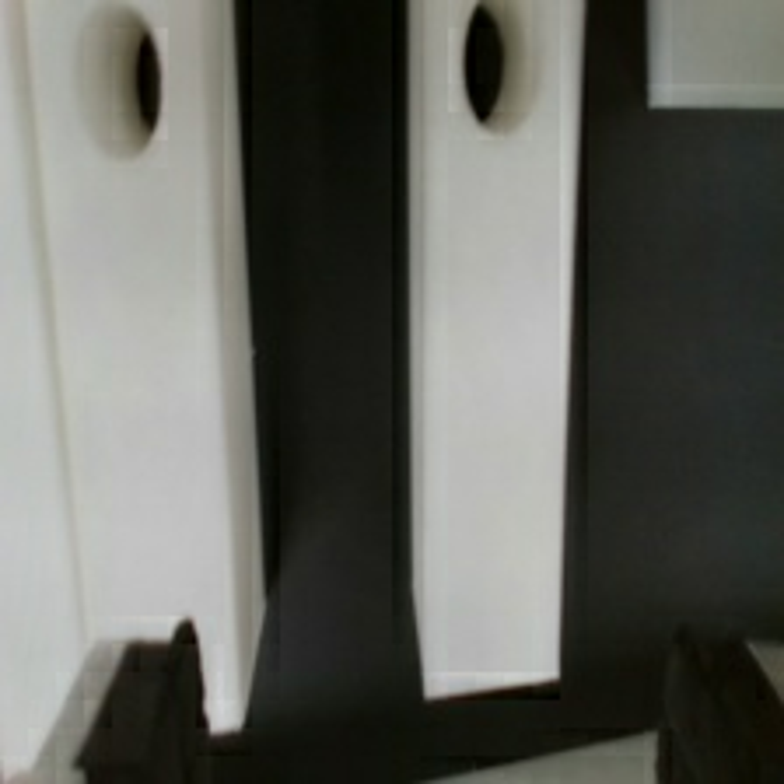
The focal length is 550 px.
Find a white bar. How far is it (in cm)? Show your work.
Position in the image: (495, 204)
Edge pixels: (414, 348), (568, 348)
Apparent size = 568 − 414 = 154 px
Real size ≈ 3.2 cm
Depth = focal length × real size / apparent size = 550 × 3.2 / 154 = 11.4 cm
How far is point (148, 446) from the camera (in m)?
0.109
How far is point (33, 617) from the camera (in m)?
0.111
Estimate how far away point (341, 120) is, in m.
0.132
